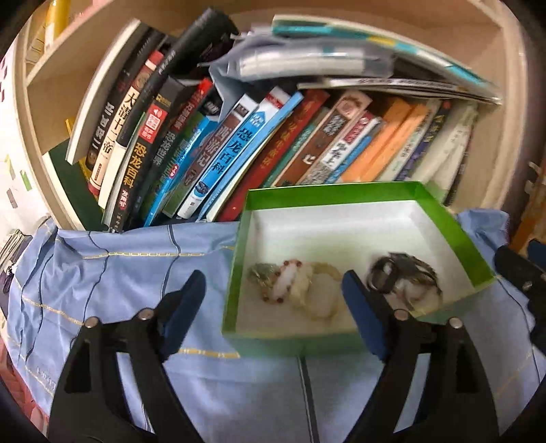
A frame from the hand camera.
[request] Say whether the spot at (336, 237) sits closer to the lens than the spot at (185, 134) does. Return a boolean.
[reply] False
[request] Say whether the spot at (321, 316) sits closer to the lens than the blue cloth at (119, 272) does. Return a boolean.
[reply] True
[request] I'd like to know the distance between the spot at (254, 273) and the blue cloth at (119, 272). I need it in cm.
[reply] They're about 23.5 cm apart.
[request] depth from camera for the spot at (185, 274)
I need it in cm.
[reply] 26.4 cm, roughly.
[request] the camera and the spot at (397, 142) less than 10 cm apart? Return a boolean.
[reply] False
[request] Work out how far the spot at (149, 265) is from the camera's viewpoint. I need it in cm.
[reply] It's about 28.1 cm away.
